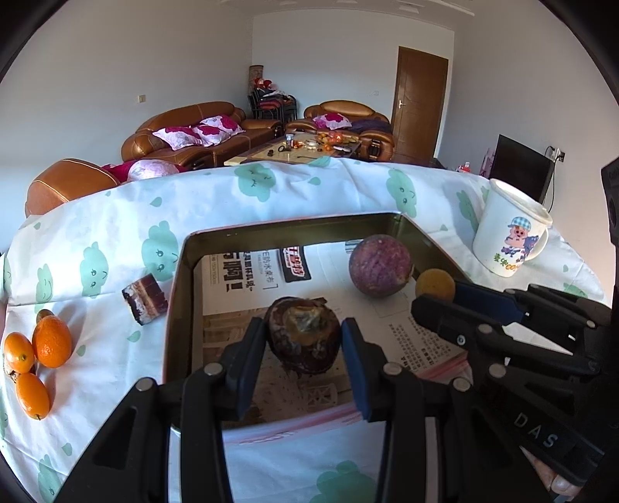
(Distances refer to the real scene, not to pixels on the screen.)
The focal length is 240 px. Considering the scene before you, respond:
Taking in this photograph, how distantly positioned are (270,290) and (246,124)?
11.298ft

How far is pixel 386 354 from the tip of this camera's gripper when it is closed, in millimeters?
66

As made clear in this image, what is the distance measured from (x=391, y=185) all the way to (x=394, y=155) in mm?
4048

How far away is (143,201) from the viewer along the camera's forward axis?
0.203 meters

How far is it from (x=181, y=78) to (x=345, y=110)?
8.086ft

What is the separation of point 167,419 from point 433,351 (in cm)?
16.7

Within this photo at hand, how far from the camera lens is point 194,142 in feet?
6.091

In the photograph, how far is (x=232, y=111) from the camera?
9.275 feet

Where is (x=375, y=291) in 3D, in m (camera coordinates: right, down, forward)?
(0.053, 0.019, 0.168)

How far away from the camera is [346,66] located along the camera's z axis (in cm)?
289.7

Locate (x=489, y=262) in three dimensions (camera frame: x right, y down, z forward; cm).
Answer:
(22.7, -0.2, 22.2)

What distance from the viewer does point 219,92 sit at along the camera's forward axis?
2742 mm

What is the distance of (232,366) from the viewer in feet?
0.254

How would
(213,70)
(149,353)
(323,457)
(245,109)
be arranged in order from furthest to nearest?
(245,109)
(213,70)
(149,353)
(323,457)

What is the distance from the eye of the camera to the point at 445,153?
3164 mm

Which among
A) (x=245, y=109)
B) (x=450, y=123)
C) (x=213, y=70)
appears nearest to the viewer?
(x=213, y=70)

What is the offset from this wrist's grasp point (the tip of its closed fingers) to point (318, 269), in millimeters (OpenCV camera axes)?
(14, -30, 78)

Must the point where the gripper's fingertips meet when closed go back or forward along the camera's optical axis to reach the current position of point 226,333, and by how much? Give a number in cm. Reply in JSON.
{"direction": "forward", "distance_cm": 2.7}

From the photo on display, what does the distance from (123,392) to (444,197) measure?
40.2 centimetres

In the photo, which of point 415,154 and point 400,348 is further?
point 415,154

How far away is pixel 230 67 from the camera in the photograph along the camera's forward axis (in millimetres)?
2700

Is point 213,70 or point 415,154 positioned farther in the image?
point 415,154

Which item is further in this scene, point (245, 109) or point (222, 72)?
point (245, 109)

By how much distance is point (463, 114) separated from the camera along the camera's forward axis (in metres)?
2.344

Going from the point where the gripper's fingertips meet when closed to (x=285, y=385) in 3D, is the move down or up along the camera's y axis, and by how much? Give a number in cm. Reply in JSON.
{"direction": "down", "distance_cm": 3.9}

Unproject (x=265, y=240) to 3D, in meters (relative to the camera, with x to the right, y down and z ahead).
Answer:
(-0.031, -0.021, 0.199)

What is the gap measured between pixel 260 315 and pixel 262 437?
99 mm
